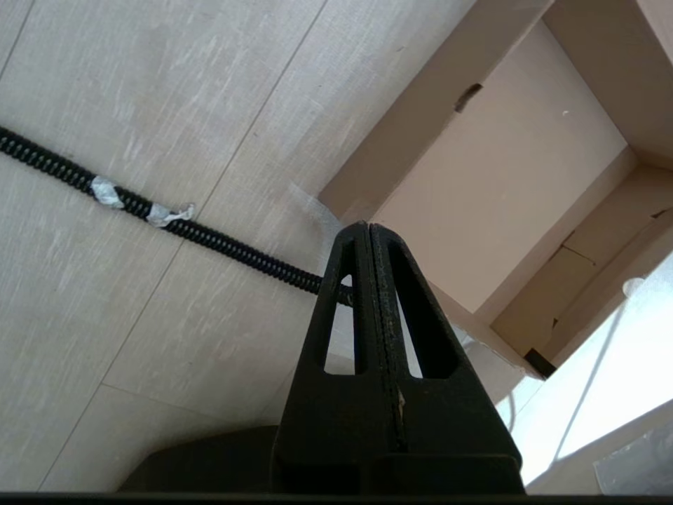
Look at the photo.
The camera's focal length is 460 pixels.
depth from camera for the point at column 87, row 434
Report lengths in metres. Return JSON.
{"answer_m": 0.558}
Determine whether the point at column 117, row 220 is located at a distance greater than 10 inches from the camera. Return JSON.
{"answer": true}
